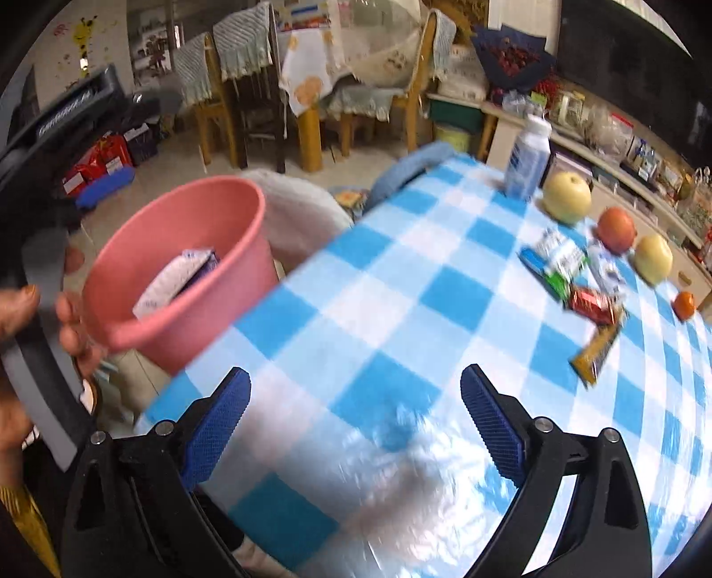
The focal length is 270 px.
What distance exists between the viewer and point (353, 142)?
5.300 ft

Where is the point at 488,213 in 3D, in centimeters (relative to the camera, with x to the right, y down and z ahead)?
(17.0, -10.5, 31.9)

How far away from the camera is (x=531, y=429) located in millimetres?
63

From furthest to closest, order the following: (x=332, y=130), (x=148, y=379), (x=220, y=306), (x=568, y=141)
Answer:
(x=332, y=130) > (x=568, y=141) > (x=148, y=379) > (x=220, y=306)

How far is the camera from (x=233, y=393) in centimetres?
9.1

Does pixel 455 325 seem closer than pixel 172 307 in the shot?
No

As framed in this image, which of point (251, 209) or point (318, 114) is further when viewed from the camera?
point (318, 114)

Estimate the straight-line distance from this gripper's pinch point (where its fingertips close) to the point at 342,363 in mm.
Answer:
62

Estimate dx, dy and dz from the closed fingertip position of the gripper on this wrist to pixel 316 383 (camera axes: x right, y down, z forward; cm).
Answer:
(-2.9, 2.4, 4.9)

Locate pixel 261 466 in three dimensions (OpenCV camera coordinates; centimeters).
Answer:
(-6.0, 10.7, 13.9)

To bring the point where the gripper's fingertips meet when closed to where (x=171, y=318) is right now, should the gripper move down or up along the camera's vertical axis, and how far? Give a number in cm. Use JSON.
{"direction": "up", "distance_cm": 2.1}

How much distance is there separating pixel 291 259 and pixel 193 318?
21.2 cm

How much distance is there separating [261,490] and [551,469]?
0.16 m

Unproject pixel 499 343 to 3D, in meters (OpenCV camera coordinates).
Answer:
(0.115, 0.039, 0.199)

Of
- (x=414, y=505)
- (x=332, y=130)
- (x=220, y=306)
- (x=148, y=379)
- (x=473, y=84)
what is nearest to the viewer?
(x=414, y=505)

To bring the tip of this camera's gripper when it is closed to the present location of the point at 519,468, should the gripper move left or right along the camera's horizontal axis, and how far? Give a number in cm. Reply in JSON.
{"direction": "right", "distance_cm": 4.4}

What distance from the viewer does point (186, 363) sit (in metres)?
0.19

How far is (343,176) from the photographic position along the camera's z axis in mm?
1307

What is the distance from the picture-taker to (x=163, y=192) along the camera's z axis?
1.39 m

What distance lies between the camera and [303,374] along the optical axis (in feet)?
0.60

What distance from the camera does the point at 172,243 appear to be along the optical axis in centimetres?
28.8

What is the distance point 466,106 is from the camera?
3.547 feet

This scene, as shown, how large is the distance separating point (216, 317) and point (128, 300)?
161 millimetres

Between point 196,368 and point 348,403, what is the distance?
0.393 feet

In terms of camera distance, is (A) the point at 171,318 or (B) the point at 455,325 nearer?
(A) the point at 171,318

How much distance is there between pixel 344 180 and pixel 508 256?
115.9cm

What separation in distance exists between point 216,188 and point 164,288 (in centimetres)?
13.0
